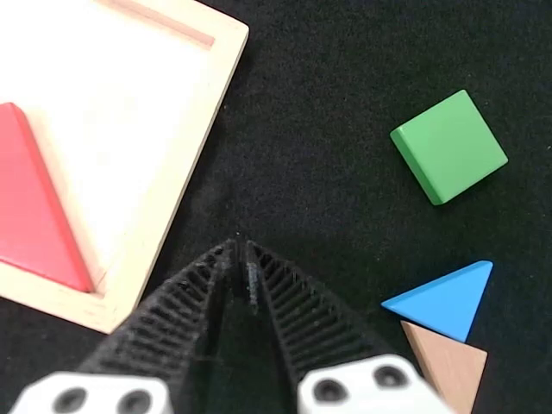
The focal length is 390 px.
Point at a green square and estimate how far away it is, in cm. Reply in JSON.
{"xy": [447, 144], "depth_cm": 16.0}
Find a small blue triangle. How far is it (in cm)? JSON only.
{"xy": [443, 305], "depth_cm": 15.2}
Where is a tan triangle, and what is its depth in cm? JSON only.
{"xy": [451, 364], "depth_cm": 14.9}
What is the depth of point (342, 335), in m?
0.089
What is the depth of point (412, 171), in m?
0.163
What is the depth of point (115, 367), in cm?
8.0
